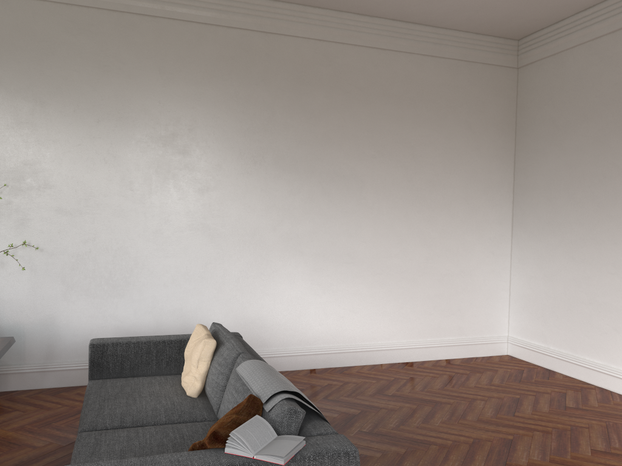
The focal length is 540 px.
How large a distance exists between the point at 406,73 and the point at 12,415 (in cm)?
528

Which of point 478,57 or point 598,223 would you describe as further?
point 478,57

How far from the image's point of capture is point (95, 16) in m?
5.17

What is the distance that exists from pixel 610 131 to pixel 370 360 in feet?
11.6

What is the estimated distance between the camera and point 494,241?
6813 millimetres

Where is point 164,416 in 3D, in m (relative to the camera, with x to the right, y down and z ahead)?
(-0.94, 1.10, 3.45)

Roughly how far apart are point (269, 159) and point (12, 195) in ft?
8.22

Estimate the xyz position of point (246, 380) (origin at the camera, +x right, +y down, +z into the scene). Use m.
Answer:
(-0.36, 0.76, 3.00)

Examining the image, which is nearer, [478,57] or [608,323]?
[608,323]

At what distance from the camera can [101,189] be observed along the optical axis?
526 cm

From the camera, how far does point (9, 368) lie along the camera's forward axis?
505cm

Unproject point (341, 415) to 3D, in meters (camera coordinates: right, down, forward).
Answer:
(0.26, 1.46, 4.58)

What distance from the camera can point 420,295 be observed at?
21.3 feet

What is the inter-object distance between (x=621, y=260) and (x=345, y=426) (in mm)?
3288

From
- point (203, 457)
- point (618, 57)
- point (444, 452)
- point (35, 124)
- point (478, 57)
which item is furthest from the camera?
point (478, 57)

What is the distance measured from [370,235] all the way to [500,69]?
272 cm

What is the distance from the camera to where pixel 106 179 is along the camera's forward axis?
5.27 metres

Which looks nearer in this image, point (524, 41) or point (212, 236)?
point (212, 236)

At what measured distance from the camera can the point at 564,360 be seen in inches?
237

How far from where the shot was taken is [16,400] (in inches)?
189

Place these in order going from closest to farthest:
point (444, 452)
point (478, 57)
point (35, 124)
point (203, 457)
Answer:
1. point (203, 457)
2. point (444, 452)
3. point (35, 124)
4. point (478, 57)

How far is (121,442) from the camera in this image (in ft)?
9.78

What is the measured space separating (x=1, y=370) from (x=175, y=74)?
3290mm
